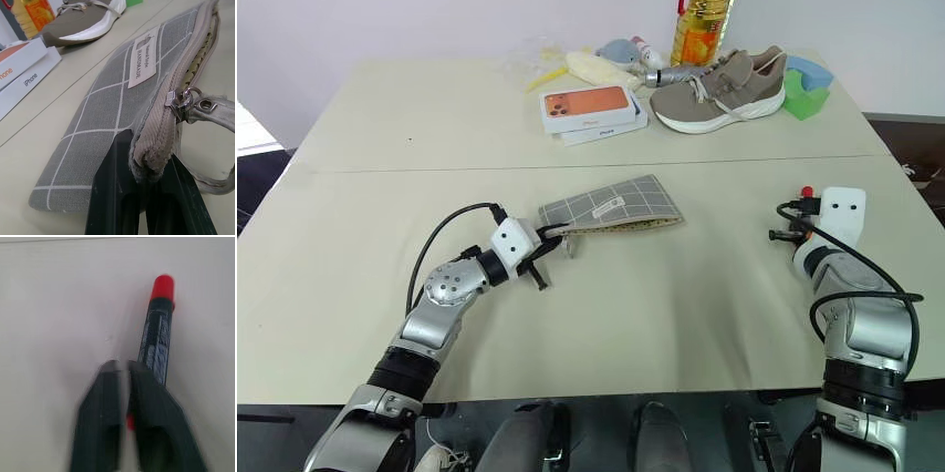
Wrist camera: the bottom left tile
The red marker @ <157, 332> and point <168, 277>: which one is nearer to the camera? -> red marker @ <157, 332>
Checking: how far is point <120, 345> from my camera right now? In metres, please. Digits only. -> 0.133
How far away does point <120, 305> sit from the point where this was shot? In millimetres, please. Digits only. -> 150
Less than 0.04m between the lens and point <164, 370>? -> no
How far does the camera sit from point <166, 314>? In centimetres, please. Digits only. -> 12.0
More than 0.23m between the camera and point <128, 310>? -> no
